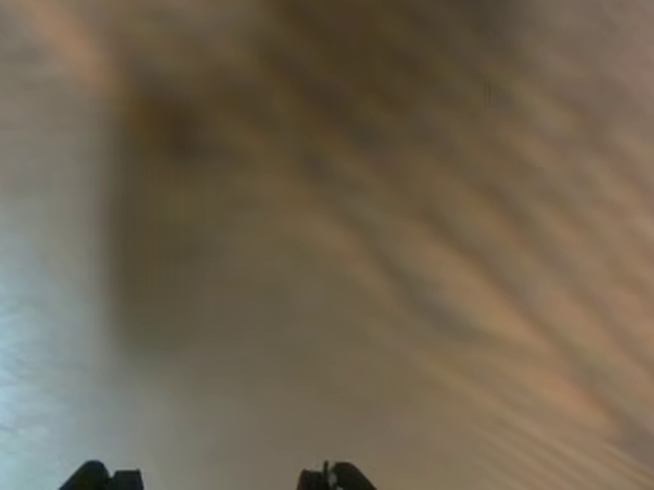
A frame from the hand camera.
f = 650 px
> Is distance camera to the spot at [543, 202] smaller than 100 millimeters?
No.
> which of the spot at [124, 76] and the spot at [387, 261] does the camera see from farther away
The spot at [387, 261].
> does the spot at [429, 44] sit closer to the lens than the spot at [30, 277] does
No.
